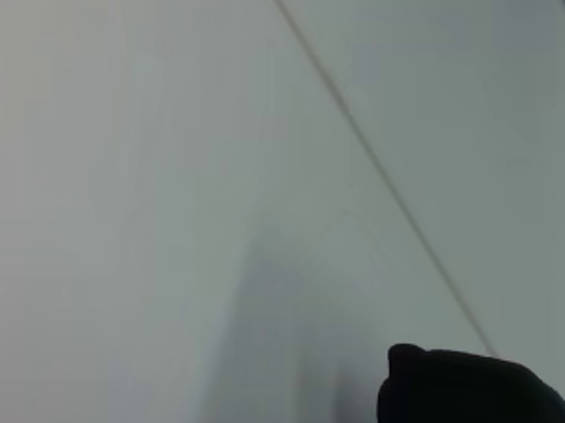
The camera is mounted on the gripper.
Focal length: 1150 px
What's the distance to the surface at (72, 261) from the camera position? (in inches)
7 inches
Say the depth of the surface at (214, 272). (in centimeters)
22 centimeters
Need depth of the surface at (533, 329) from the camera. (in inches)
17 inches
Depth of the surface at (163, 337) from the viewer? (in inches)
8 inches
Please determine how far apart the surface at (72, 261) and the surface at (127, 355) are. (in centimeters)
2 centimeters
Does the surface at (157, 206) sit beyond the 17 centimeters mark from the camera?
yes
